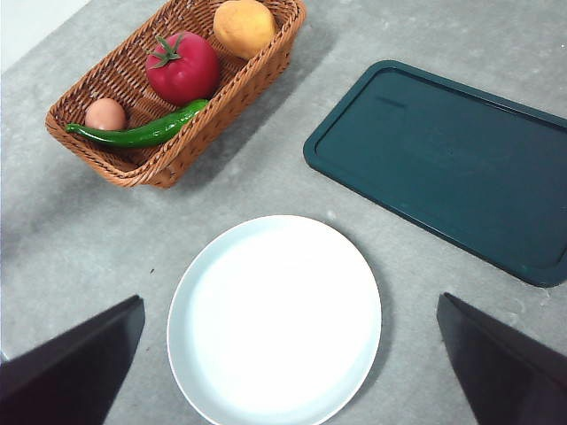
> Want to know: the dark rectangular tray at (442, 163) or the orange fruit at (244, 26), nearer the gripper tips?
the dark rectangular tray
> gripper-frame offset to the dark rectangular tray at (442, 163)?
146 millimetres to the right, 24 millimetres down and 272 millimetres forward
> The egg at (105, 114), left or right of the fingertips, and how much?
215 millimetres to the left
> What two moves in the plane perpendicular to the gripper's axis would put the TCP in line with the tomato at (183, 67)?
116 millimetres to the left and 60 millimetres up
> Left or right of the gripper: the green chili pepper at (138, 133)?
left
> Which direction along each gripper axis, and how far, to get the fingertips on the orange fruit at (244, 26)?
52 millimetres to the left, 103 millimetres up and 394 millimetres forward
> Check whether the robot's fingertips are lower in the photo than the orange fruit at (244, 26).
yes
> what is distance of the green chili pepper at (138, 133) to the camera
451 millimetres
